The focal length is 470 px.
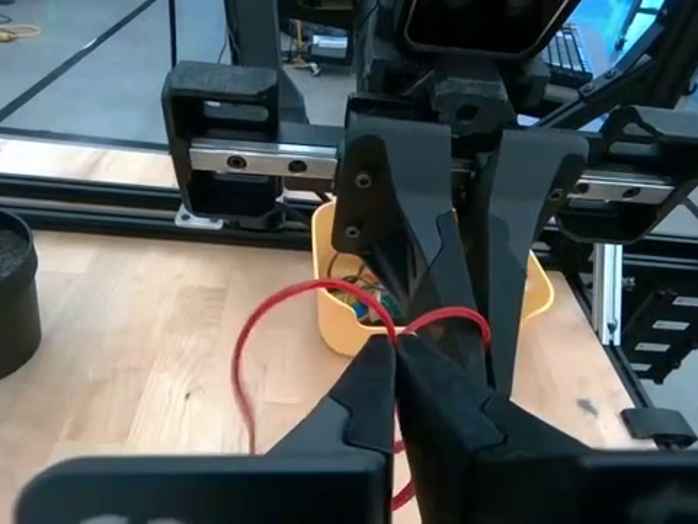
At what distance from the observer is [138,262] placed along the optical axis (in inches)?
18.86

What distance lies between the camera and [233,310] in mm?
447

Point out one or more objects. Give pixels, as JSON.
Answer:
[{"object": "red rubber band", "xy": [250, 320]}]

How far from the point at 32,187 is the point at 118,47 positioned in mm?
3312

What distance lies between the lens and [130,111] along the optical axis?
2.552m

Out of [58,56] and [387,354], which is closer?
[387,354]

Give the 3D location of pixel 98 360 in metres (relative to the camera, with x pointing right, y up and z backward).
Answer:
(-0.208, -0.081, -0.385)

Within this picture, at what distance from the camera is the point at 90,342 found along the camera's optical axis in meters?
0.397

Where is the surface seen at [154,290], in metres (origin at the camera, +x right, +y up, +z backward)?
(-0.188, -0.027, -0.453)

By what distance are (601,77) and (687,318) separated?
13.74 inches

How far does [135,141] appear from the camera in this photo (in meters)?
2.314

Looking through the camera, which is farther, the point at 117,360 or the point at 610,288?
the point at 610,288

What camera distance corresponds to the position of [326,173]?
16.2cm

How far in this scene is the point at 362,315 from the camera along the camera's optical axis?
0.420 metres

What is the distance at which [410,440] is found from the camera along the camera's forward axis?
0.294ft

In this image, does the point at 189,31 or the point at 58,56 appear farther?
the point at 189,31

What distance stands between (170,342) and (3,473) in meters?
0.144

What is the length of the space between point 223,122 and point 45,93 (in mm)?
3080
